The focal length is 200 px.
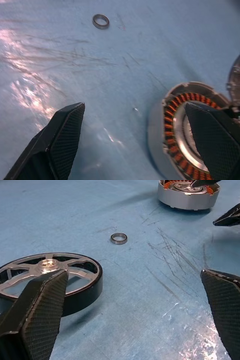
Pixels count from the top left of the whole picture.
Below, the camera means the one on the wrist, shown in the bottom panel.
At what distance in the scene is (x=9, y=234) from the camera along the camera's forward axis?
23.4 cm

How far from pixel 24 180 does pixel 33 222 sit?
203mm

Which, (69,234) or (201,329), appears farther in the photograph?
(69,234)

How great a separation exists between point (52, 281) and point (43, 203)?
0.886 ft

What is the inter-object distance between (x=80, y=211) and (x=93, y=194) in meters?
0.074

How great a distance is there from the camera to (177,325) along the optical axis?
14.8cm

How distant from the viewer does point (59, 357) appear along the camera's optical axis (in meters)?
0.127

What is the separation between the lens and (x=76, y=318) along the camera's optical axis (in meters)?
0.149

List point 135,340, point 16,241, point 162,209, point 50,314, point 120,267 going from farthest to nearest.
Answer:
1. point 162,209
2. point 16,241
3. point 120,267
4. point 135,340
5. point 50,314

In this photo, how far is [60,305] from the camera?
95 mm

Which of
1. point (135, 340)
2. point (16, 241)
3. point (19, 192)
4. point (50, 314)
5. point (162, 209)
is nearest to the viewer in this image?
point (50, 314)

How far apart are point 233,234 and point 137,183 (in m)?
0.228

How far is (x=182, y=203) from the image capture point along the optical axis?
0.953 ft

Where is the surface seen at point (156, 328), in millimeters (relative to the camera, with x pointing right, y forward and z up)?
(27, 146, -43)

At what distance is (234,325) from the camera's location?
0.078 m

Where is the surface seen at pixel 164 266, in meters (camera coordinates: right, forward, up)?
(0.045, 0.199, 0.003)

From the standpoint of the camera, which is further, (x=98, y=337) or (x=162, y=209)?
(x=162, y=209)

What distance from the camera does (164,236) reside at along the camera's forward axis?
244mm

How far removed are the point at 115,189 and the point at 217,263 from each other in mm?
247

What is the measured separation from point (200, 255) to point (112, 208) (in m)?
0.154

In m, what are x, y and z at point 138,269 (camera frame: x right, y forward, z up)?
(0.018, 0.195, 0.001)

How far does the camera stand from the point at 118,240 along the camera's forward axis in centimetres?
23.4

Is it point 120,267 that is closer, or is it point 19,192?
point 120,267
